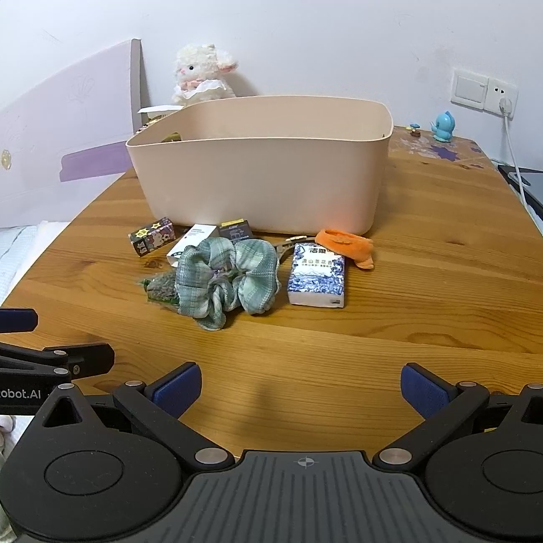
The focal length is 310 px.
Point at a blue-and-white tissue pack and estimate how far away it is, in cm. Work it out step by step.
Position in the image: (318, 270)
Opposite edges: (289, 274), (344, 275)
Apparent size = sqrt((344 - 289)^2 + (275 - 274)^2) = 55 px
True size: about 4.7 cm
Distance from the camera = focal length * true size / apparent size = 310 * 4.7 / 55 = 26.5 cm
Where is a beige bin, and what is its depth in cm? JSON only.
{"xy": [290, 164], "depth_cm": 26.5}
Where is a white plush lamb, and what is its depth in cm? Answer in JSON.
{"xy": [201, 67], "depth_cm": 52.4}
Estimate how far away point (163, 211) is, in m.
0.34
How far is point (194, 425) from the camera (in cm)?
19.8
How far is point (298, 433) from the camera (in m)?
0.20
